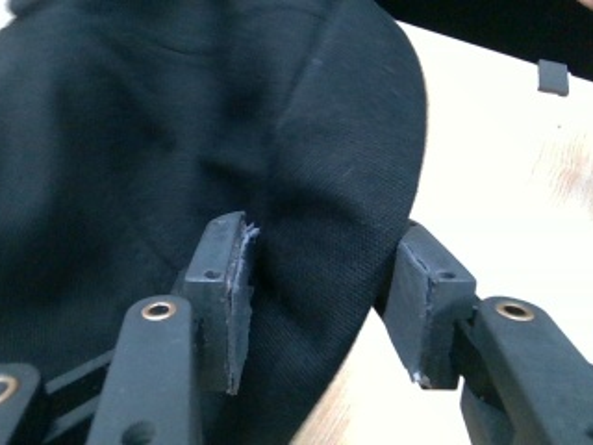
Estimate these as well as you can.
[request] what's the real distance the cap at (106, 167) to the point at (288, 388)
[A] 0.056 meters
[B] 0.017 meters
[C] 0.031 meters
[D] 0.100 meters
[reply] [D]
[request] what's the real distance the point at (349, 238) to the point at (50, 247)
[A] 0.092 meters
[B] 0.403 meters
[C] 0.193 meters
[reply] [A]
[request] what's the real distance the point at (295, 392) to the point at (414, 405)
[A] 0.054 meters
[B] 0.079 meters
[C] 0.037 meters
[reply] [B]
